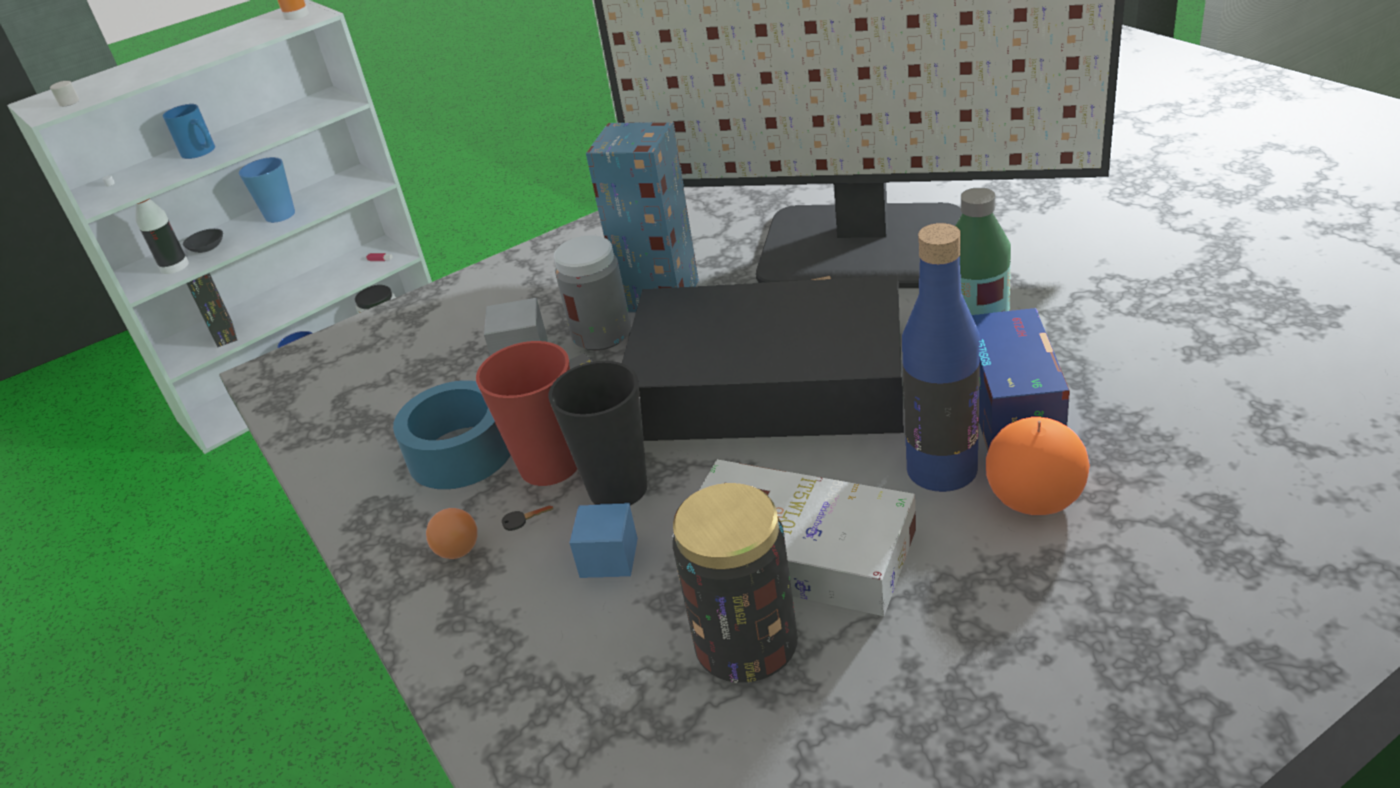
In this image, the depth of the jar at (592, 292) is roughly 1139 mm.
In this image, the depth of the box at (769, 359) is roughly 1026 mm.
In this image, the depth of pixel (548, 218) is roughly 2910 mm.
In this image, the depth of the cup at (604, 433) is roughly 929 mm.
